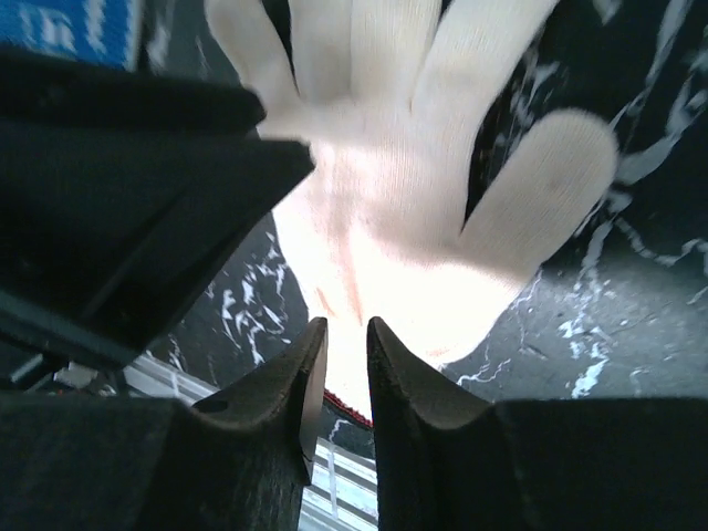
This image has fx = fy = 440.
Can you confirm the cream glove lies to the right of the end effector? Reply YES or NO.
YES.

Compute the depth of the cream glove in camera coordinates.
Its depth is about 16.5 centimeters.

